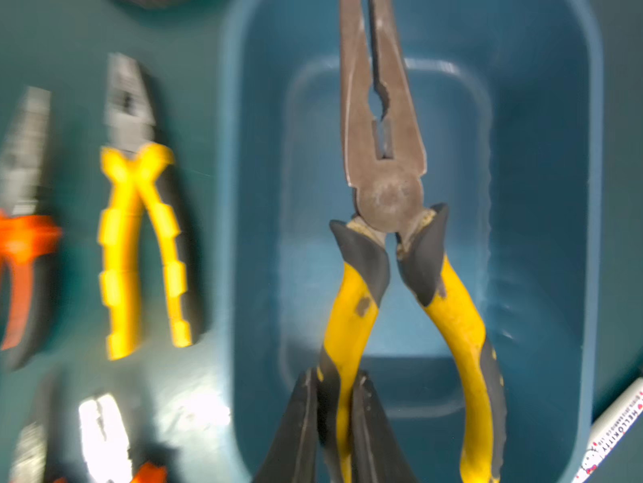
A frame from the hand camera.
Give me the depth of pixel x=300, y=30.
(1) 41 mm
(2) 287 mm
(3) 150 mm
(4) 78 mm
(3)
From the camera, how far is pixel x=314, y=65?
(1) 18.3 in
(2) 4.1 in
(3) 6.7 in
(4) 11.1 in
(3)
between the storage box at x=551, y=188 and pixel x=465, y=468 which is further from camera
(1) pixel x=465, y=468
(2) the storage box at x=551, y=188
(2)
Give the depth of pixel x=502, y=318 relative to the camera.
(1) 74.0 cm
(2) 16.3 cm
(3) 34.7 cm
(2)
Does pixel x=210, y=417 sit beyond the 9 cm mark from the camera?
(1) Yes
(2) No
(1)
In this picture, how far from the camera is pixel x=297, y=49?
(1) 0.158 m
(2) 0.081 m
(1)
